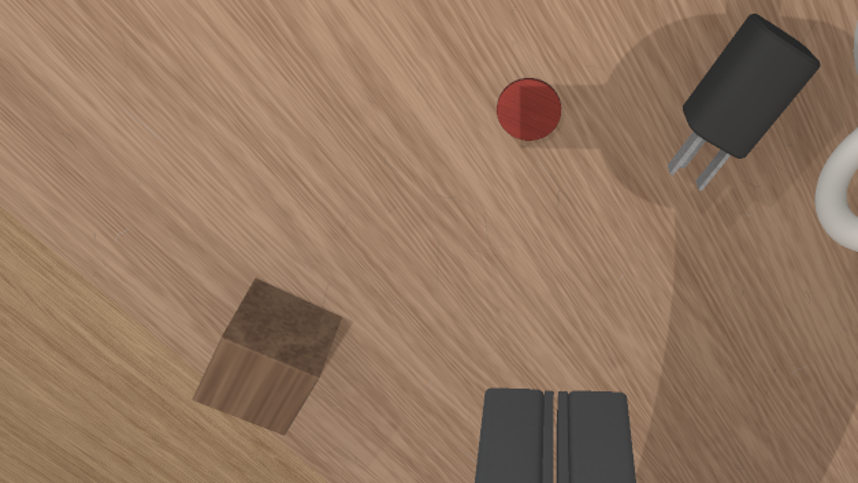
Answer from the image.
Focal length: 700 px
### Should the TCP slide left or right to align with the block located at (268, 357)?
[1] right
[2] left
2

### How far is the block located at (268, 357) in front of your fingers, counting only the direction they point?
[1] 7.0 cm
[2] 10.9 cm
2

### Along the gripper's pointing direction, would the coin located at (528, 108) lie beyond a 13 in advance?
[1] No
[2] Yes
1

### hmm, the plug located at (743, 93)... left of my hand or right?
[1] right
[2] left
1

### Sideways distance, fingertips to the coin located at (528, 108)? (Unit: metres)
0.010 m to the left

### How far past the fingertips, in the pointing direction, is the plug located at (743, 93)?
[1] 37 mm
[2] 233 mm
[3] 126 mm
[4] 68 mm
3

